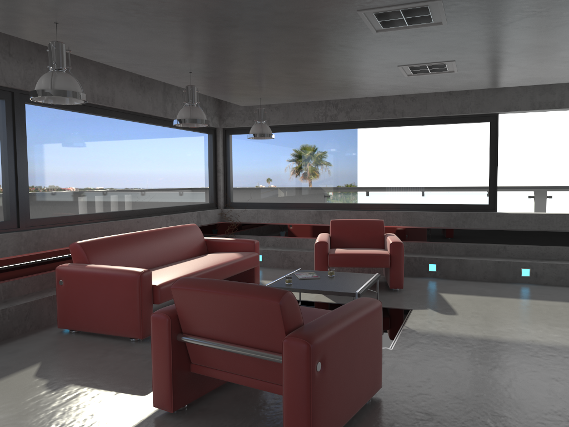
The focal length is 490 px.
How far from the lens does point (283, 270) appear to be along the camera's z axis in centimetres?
814

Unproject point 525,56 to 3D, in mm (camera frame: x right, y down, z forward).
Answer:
(2306, -1503, 4717)

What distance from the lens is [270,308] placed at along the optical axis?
8.64 feet

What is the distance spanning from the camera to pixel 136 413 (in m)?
3.14

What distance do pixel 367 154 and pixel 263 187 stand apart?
6.50 ft

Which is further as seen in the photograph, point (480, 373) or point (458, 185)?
point (458, 185)

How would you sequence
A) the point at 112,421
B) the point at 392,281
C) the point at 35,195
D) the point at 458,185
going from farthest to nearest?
the point at 458,185 > the point at 392,281 > the point at 35,195 > the point at 112,421

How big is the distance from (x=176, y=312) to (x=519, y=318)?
382 centimetres

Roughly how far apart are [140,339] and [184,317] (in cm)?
182

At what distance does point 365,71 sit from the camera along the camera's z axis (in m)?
5.30

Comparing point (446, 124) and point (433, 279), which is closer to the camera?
point (433, 279)

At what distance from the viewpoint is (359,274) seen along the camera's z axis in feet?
18.1

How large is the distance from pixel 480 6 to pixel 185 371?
3.12m

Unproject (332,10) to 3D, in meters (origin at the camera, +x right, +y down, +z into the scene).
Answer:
(0.33, -1.40, 3.40)

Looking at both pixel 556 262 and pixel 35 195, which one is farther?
pixel 556 262

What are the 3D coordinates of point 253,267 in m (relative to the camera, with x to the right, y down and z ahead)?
(-0.41, 0.71, 6.51)

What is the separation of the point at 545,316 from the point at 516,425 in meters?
2.71

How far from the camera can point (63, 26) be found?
145 inches

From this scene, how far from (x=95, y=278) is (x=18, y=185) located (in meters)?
1.49

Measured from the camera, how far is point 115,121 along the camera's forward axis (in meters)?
6.68

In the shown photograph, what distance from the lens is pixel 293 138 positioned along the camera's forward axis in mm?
8735

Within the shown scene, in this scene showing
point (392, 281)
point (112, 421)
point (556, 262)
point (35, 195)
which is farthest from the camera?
point (556, 262)

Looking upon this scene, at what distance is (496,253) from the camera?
7.44 m
